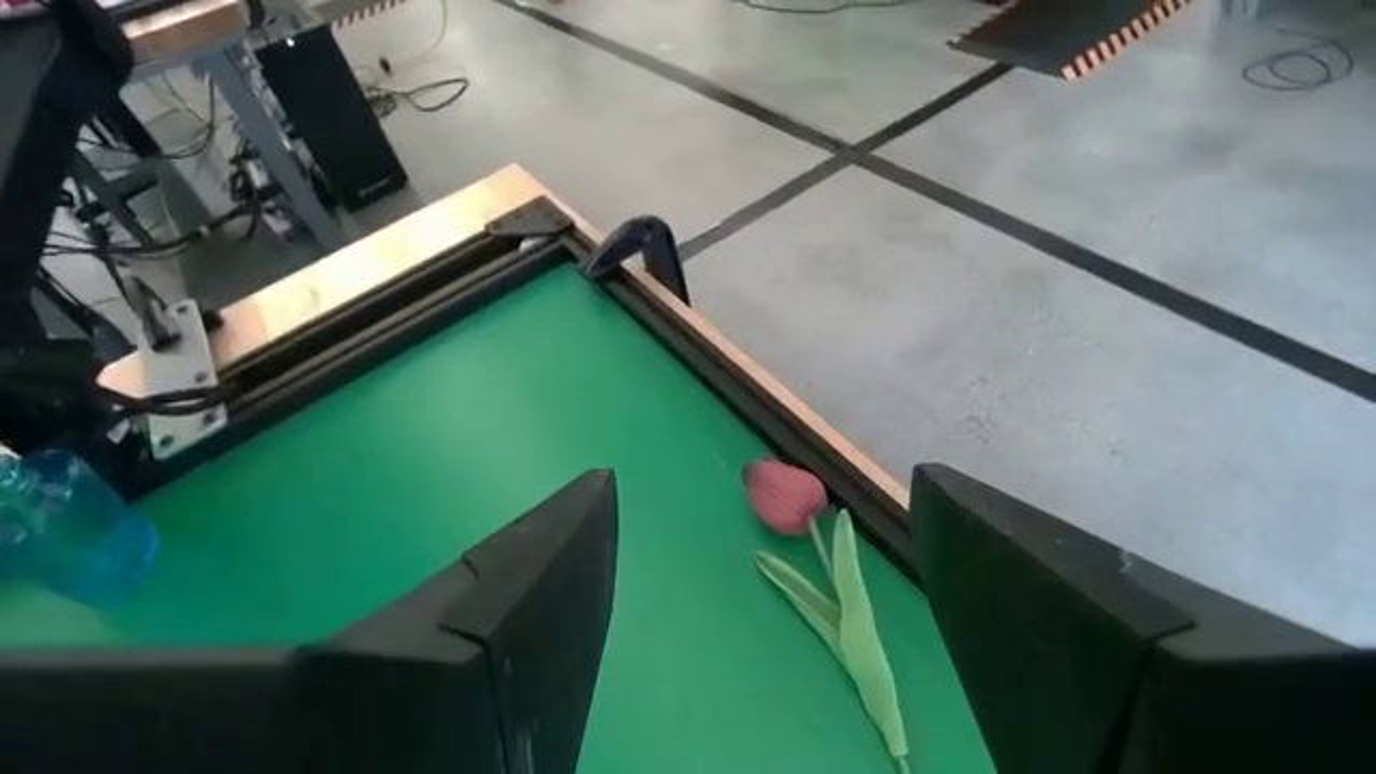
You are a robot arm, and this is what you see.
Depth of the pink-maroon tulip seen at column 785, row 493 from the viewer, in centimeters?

35.7cm.

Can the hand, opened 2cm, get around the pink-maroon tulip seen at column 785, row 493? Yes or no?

No.

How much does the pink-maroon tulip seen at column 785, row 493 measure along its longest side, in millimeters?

44mm.

